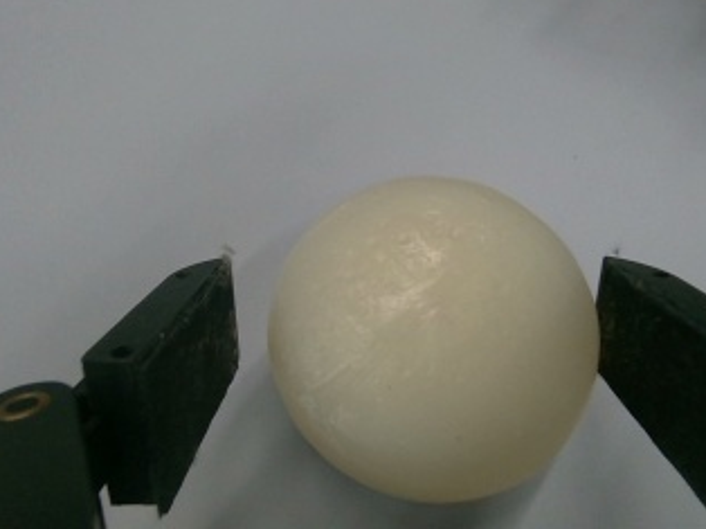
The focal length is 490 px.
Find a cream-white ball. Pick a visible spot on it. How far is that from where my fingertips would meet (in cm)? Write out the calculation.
Where the fingertips would meet: pixel (406, 291), depth: about 11.4 cm
Cream-white ball: pixel (435, 329), depth: about 9.0 cm
Forward = object depth - fingertip depth = 9.0 - 11.4 = -2.4 cm
Right of the fingertips: about 0.3 cm
Down from the fingertips: about 0.6 cm
Distance = sqrt(forward^2 + right^2 + down^2) = sqrt((-2.4)^2 + 0.3^2 + 0.6^2) = 2.5 cm
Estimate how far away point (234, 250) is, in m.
0.14
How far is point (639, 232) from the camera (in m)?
0.14
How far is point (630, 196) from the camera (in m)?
0.15
